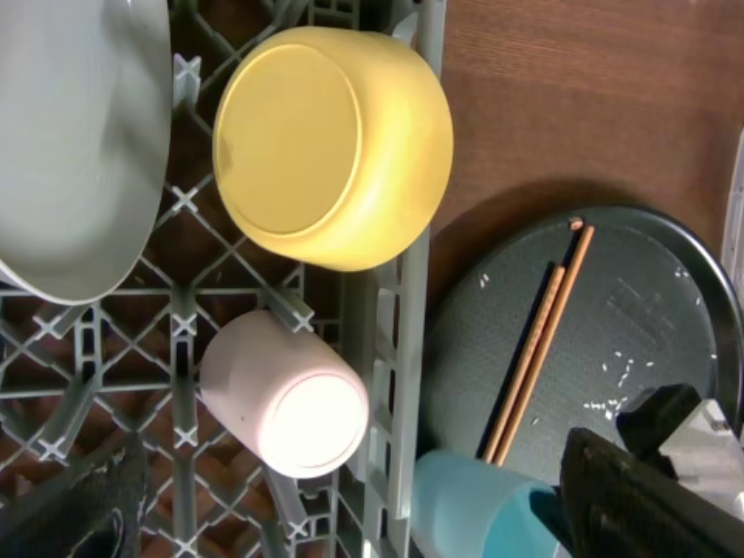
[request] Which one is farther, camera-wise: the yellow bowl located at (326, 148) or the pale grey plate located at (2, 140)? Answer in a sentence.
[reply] The more distant is the yellow bowl.
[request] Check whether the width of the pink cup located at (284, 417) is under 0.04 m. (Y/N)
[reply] N
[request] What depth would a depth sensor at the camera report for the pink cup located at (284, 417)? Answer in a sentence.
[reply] It's about 0.223 m away.
